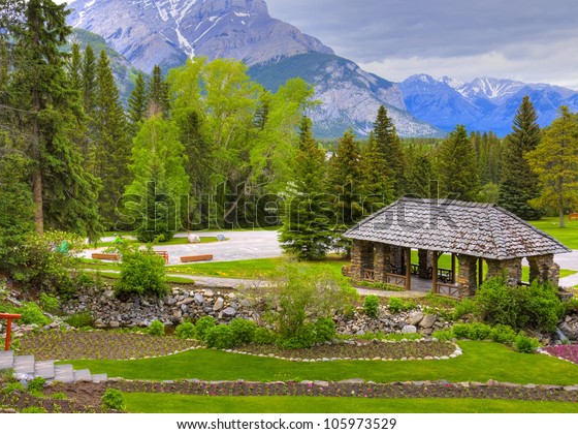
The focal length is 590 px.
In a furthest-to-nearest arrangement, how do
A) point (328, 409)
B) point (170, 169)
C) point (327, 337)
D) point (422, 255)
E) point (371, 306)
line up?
point (170, 169) → point (422, 255) → point (371, 306) → point (327, 337) → point (328, 409)

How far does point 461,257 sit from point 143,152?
108ft

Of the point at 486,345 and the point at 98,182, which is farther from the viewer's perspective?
the point at 98,182

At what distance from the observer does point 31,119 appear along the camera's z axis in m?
29.4

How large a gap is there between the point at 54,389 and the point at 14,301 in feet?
41.7

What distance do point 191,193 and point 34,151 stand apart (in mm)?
29506

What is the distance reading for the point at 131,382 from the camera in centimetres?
1316

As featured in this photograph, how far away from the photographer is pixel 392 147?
60288mm

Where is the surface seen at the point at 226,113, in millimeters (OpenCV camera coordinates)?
(-6452, -10716, 60665)

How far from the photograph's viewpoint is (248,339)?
19.0 metres

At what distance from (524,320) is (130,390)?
1590 cm

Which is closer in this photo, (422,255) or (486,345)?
(486,345)

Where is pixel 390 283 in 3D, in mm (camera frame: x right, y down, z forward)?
(5044, 3302, 29174)

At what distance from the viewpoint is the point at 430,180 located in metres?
60.4

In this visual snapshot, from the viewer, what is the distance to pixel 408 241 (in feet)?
89.0

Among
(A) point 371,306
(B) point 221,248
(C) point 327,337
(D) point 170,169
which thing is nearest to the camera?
(C) point 327,337

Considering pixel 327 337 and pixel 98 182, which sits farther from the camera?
pixel 98 182

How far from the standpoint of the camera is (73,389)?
1160cm

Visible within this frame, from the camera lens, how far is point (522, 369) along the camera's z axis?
16.1 meters

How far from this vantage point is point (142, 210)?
4668 centimetres

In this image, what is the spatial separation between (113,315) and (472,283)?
15381mm

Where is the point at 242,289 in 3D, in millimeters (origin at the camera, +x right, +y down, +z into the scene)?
(-1543, 2389, 19292)

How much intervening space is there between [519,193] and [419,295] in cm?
4620
